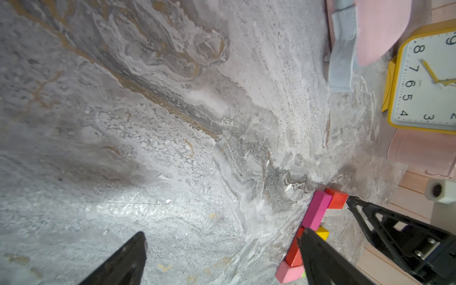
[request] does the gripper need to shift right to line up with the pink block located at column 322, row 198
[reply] yep
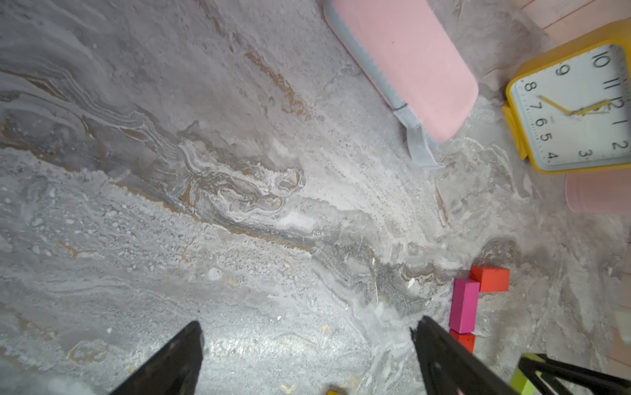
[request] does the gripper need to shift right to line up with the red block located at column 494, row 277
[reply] yep
